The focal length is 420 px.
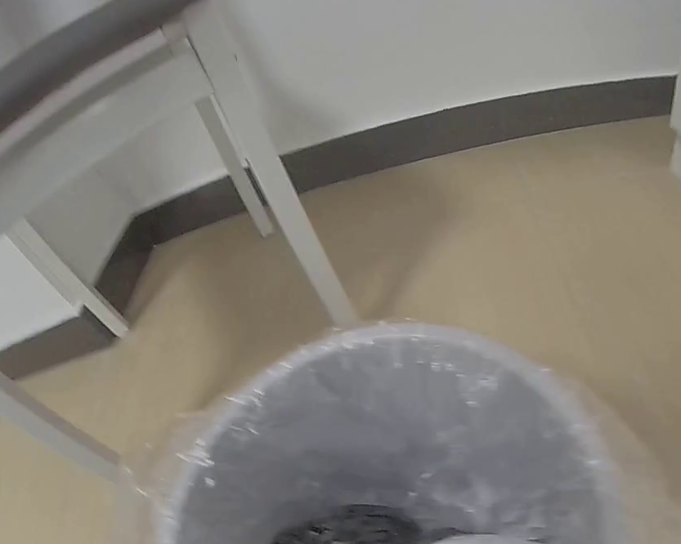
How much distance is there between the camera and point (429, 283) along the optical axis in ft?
1.968

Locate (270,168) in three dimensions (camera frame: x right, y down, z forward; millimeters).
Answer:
(-65, -94, 399)

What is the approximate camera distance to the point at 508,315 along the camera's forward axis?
0.505m

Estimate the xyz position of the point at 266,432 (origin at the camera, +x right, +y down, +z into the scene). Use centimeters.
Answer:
(-4.8, 9.4, 24.9)

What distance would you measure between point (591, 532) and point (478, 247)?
52.0 cm

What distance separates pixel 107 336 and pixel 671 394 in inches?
35.55

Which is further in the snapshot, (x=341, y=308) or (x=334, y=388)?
(x=341, y=308)

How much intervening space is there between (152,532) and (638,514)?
241 mm

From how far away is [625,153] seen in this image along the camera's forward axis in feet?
2.222

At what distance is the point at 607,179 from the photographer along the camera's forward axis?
2.093 ft

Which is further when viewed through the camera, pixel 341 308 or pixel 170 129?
pixel 170 129

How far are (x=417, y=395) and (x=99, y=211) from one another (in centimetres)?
83.6

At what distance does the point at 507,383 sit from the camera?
7.58 inches

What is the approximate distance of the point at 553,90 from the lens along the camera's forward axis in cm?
74.1

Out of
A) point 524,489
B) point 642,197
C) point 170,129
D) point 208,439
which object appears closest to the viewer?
point 524,489

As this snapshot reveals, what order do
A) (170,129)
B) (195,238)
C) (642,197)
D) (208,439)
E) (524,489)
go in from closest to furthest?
(524,489)
(208,439)
(642,197)
(170,129)
(195,238)

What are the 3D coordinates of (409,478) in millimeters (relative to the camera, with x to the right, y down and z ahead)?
(42, 138, 261)

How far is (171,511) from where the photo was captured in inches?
8.11

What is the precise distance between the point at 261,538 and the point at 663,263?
579 millimetres

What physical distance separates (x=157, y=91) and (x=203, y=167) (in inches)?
22.64

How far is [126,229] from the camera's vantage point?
0.918 m

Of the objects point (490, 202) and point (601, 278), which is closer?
point (601, 278)

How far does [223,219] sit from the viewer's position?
954 millimetres
